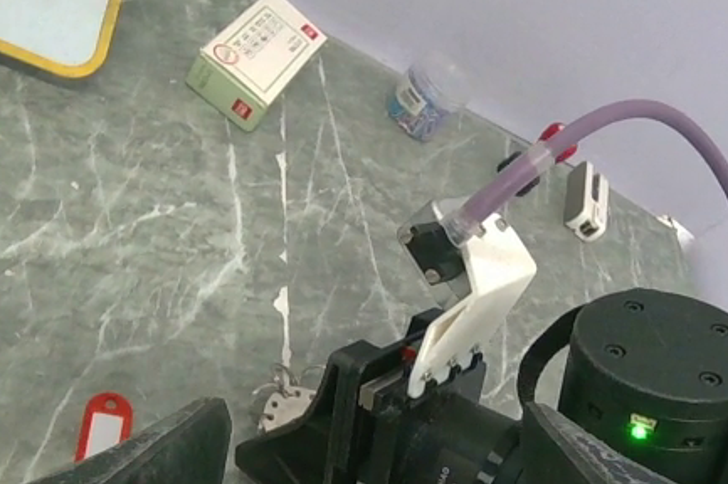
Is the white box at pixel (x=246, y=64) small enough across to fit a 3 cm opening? no
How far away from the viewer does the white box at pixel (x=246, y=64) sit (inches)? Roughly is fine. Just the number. 18
